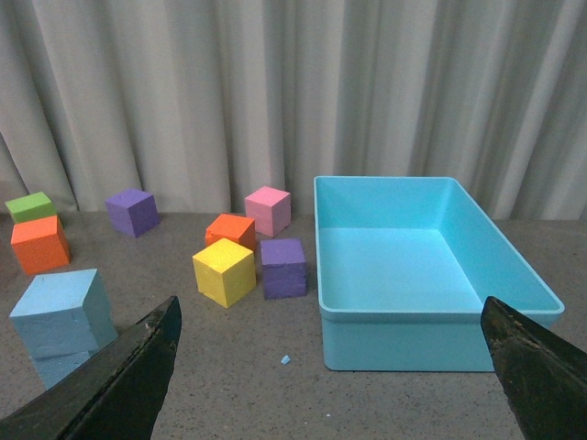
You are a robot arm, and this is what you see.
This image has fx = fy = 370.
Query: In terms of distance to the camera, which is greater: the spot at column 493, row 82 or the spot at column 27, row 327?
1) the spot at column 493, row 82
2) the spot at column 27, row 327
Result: 1
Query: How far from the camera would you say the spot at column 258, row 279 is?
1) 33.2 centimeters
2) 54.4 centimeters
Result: 2
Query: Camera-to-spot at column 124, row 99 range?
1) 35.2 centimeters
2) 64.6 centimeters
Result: 2
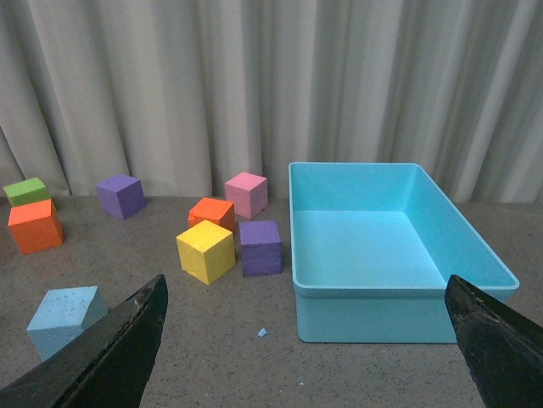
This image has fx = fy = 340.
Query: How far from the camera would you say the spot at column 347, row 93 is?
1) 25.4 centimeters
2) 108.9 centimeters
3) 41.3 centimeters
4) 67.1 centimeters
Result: 4
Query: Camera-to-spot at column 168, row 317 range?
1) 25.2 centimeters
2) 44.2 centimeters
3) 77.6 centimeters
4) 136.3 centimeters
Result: 2
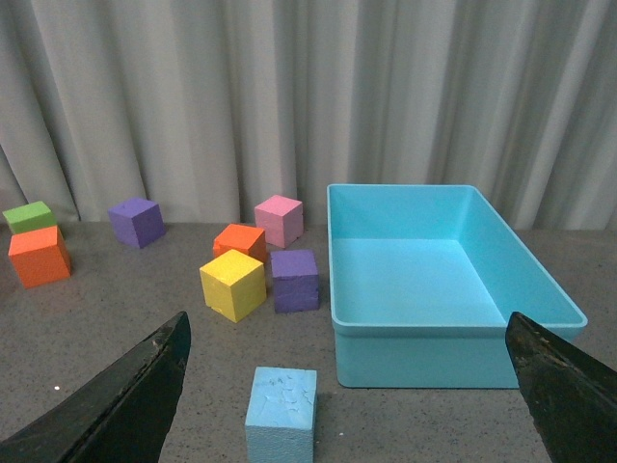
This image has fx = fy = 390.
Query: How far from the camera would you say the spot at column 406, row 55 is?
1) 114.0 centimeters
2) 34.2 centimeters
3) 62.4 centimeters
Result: 3
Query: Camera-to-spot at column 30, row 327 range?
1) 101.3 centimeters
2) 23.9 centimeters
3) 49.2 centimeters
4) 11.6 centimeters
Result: 3
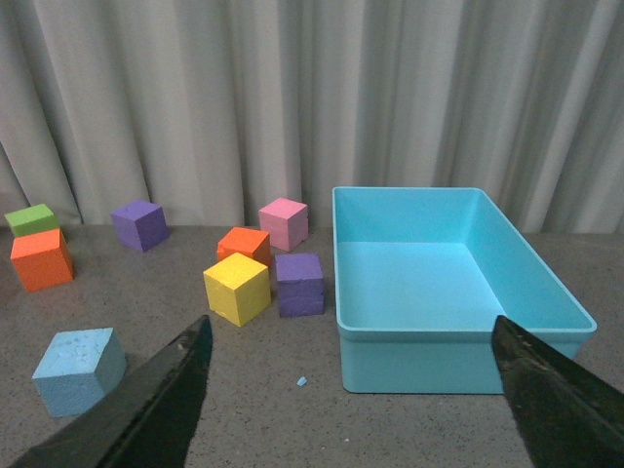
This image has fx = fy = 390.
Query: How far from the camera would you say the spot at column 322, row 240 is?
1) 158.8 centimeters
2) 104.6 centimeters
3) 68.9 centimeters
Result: 3
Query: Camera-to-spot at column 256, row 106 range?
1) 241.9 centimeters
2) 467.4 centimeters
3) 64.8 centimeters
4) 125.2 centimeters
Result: 3
